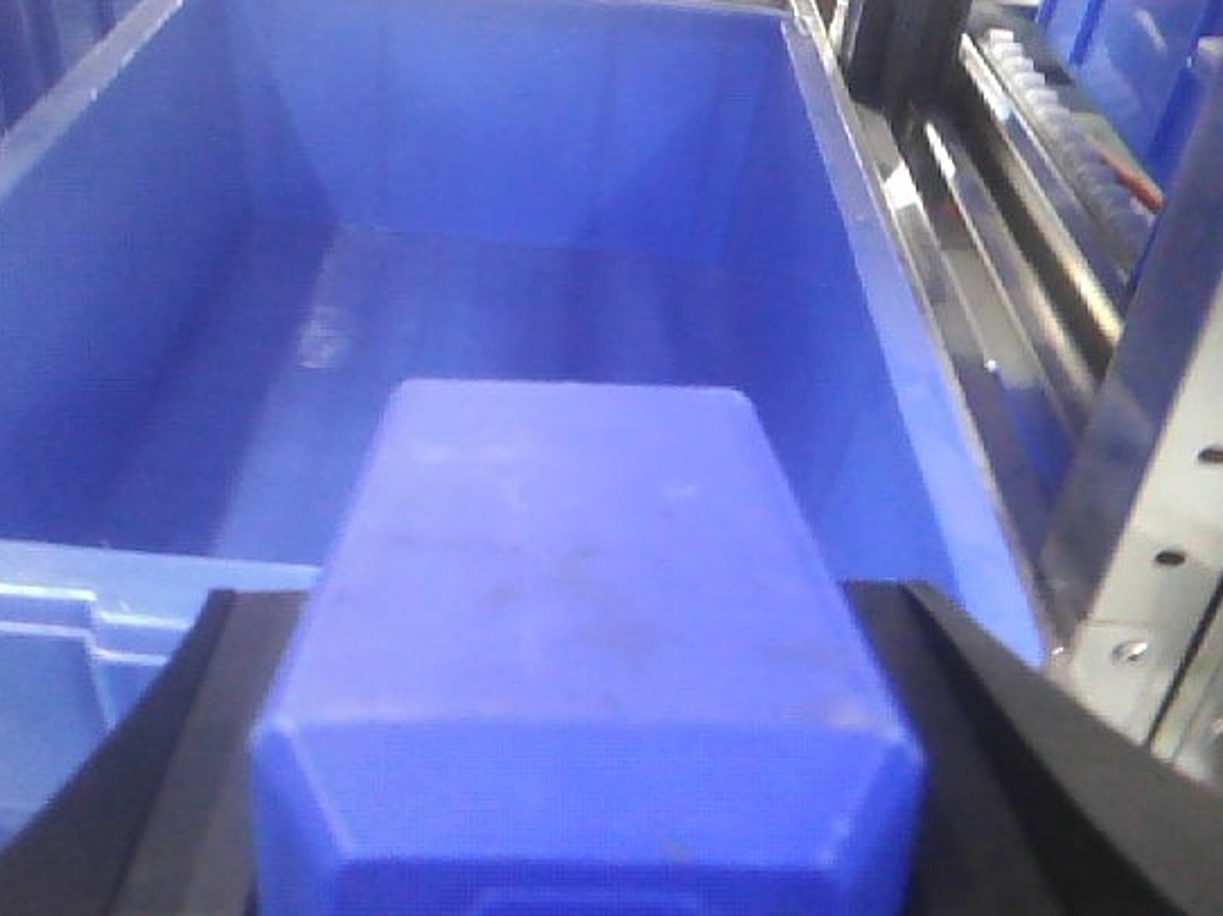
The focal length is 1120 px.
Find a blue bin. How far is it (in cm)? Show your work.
Location: (581, 698)
Opposite edges: (285, 658), (872, 658)
Size in the image = 872 - 285 = 587 px
Real size ≈ 3.8 cm
Depth = focal length · real size / size in the image = 1120 · 3.8 / 587 = 7.3 cm
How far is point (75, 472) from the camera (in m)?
0.49
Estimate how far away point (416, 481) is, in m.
0.10
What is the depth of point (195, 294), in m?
0.63
